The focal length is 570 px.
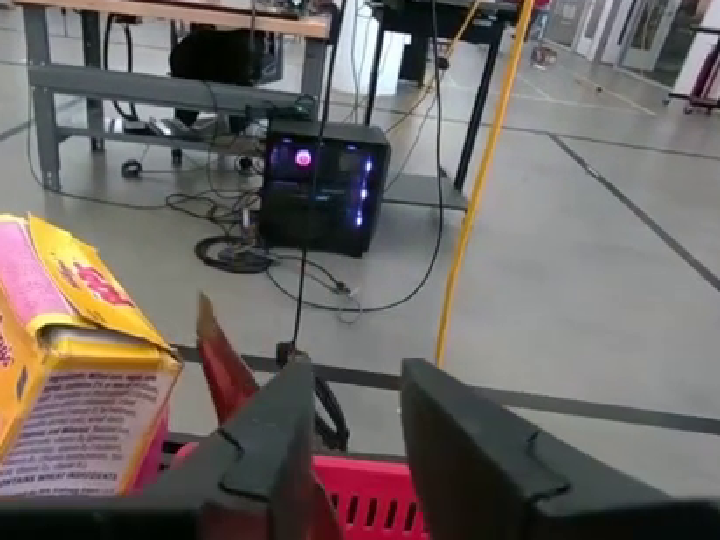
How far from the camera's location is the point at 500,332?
2.020 metres

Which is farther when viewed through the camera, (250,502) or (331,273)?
(331,273)

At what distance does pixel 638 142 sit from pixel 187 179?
3.901 metres

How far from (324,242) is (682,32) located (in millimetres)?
6175

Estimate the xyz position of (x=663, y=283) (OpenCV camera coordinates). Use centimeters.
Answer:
(130.7, 6.4, 259.8)

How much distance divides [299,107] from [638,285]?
1.629 meters

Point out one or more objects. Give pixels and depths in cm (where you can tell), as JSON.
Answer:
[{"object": "thin red-brown packet", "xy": [217, 360]}, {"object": "red tray", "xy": [387, 488], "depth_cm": 20.6}]

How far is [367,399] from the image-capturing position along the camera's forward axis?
5.171 feet

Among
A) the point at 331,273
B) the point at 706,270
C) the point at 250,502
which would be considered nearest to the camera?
the point at 250,502

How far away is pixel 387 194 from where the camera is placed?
2671mm

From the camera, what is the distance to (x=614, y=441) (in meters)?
1.621

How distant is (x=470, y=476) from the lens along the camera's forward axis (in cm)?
7.3

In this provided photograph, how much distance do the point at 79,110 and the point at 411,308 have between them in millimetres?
1970

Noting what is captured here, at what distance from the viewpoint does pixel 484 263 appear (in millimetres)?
2504

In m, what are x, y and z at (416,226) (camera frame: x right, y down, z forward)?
(0.257, -0.203, 2.711)

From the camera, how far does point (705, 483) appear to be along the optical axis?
1541mm

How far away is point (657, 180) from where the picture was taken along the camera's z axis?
405.0 cm

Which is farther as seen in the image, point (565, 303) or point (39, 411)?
point (565, 303)
